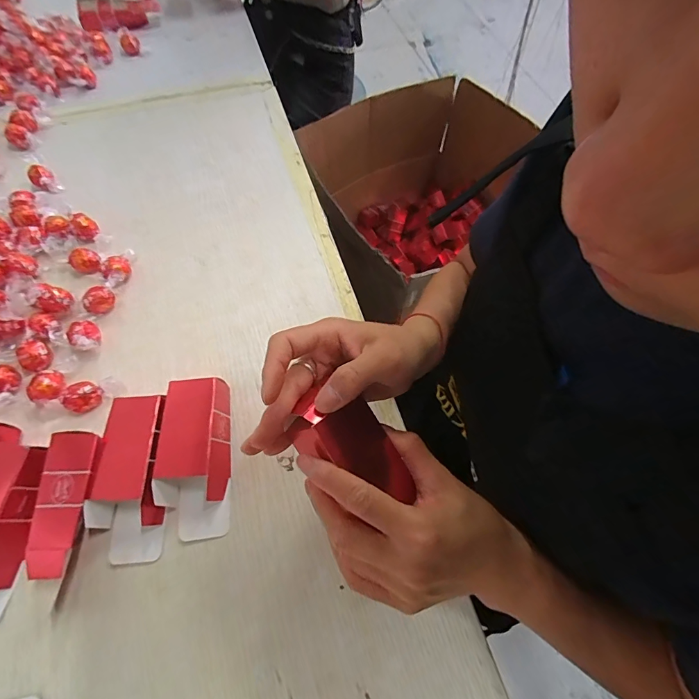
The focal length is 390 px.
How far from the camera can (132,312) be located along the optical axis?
17.50 inches

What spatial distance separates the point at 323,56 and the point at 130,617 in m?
1.110

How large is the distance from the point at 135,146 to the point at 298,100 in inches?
20.85

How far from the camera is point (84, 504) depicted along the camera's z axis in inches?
12.84

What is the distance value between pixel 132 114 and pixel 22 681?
0.701 m

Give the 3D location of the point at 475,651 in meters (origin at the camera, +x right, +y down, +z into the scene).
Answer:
(0.099, 0.239, 0.310)

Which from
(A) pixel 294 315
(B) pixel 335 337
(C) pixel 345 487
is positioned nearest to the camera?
(C) pixel 345 487

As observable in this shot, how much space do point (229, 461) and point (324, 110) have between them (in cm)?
94.2

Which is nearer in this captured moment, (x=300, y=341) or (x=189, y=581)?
(x=300, y=341)

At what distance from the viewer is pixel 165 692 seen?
297 millimetres

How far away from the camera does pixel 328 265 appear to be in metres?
0.486

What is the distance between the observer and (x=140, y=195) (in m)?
0.528

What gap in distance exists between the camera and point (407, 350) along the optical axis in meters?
0.261

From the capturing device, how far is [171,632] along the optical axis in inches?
12.28

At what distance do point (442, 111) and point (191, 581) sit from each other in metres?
1.129

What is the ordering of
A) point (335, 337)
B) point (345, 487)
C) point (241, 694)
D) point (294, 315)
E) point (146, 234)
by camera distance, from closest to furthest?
1. point (345, 487)
2. point (335, 337)
3. point (241, 694)
4. point (294, 315)
5. point (146, 234)

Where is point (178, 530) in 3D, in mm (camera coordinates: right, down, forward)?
(-150, 160, 346)

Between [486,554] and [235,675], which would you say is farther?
[235,675]

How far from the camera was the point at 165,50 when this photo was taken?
687 mm

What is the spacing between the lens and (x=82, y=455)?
33.4 cm

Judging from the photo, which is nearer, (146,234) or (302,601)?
(302,601)

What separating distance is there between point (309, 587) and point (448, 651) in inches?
4.75

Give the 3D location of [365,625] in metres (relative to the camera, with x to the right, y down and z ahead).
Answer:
(0.013, 0.223, 0.317)
